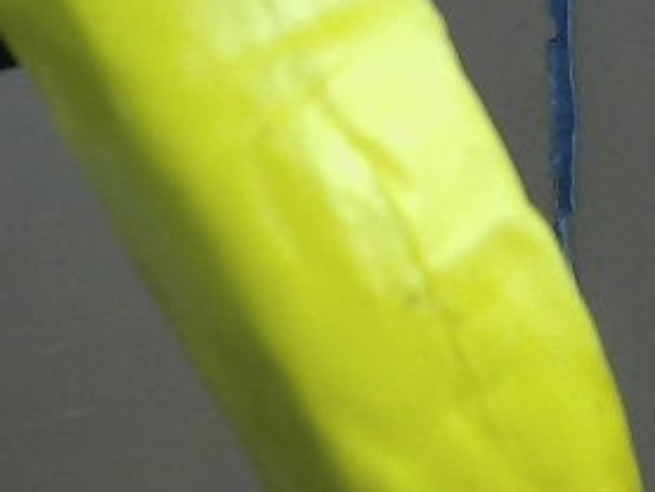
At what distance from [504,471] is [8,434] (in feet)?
1.12

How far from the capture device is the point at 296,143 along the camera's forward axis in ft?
0.36

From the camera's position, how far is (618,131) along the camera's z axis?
327 millimetres

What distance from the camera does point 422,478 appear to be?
4.43 inches

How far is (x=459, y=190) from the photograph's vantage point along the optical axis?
117 mm

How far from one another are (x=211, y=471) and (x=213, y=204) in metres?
0.29

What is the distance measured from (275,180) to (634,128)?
0.24m

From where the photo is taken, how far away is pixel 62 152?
0.42m

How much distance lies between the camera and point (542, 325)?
0.12 meters

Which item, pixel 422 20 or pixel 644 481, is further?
pixel 644 481

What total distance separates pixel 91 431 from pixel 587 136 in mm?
208

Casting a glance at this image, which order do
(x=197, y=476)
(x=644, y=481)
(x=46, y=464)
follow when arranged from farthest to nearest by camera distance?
(x=46, y=464), (x=197, y=476), (x=644, y=481)

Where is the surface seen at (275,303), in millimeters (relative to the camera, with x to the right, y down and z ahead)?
(-5, 6, 110)

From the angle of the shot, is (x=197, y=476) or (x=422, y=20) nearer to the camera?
(x=422, y=20)

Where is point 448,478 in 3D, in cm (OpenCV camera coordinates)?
(1.2, 2.3, 11.3)

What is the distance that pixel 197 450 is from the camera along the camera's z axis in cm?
38.9

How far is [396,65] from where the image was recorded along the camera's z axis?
0.12 meters

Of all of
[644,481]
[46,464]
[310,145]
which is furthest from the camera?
[46,464]

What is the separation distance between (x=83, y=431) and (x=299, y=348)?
0.32 m

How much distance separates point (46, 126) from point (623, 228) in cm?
22.2

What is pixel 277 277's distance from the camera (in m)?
0.11

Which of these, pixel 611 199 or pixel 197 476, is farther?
pixel 197 476

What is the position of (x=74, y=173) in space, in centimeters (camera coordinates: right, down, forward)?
(-9.5, -2.7, 41.5)
